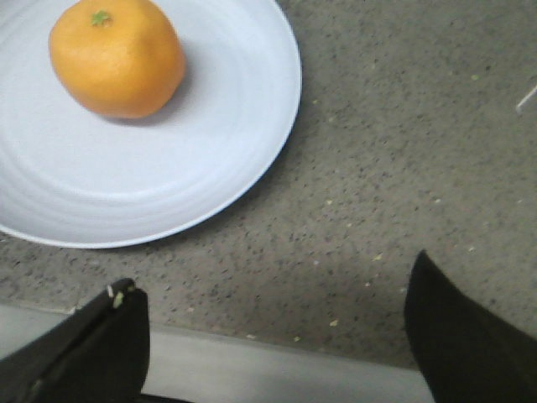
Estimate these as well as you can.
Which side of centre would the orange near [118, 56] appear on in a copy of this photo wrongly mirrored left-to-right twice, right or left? left
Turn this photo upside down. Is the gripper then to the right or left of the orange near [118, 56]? left
